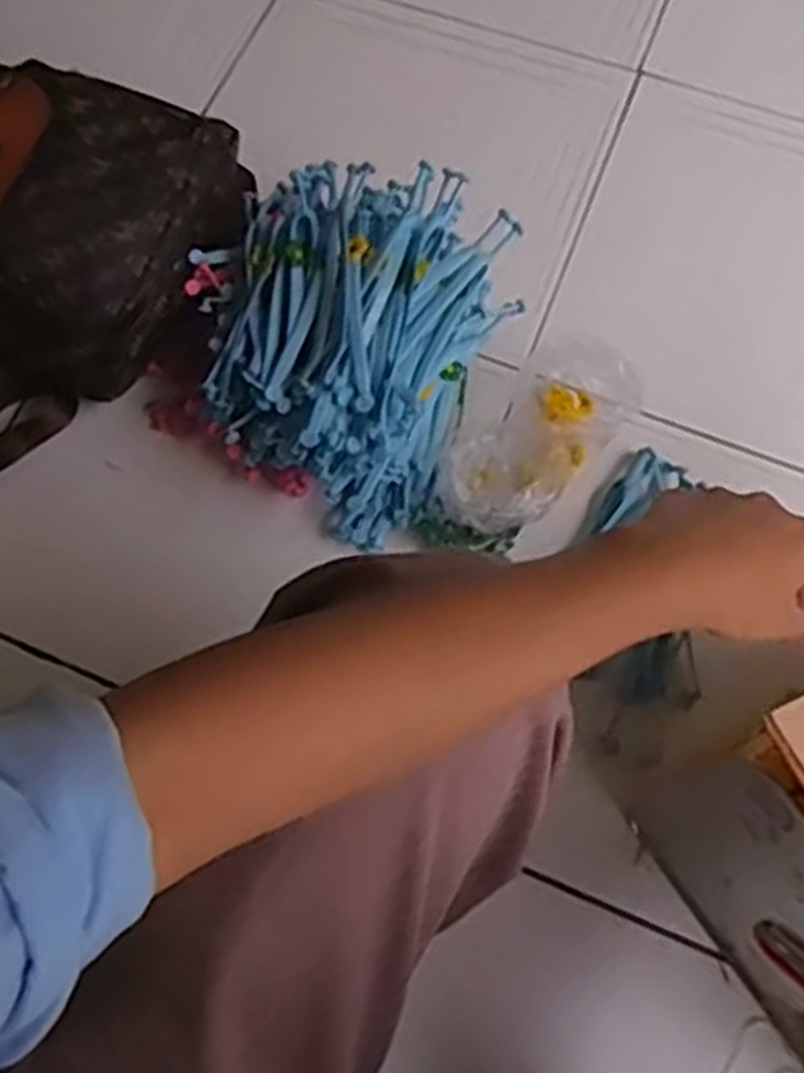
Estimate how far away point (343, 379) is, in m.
0.75
